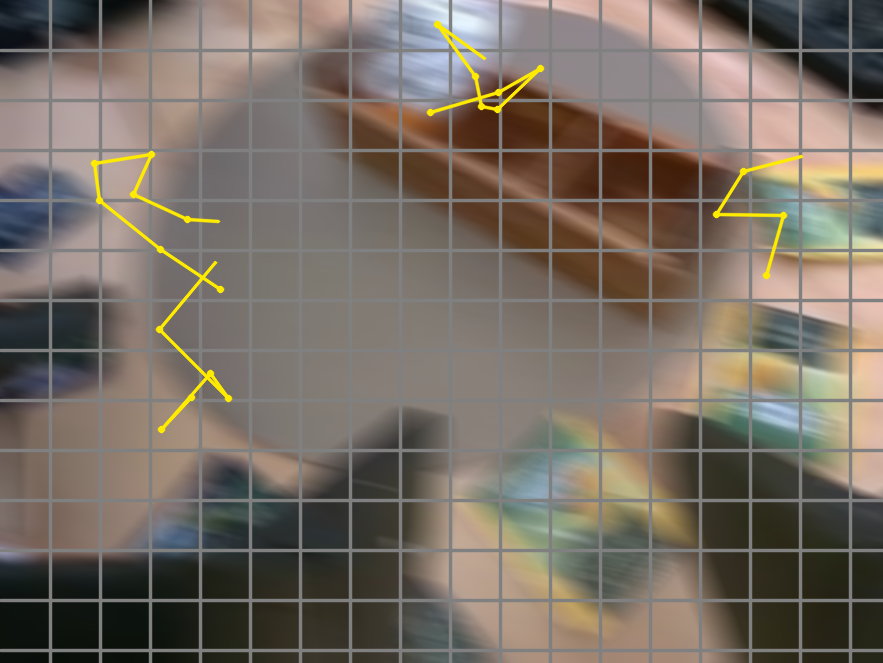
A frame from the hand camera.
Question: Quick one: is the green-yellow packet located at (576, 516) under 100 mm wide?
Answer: Yes.

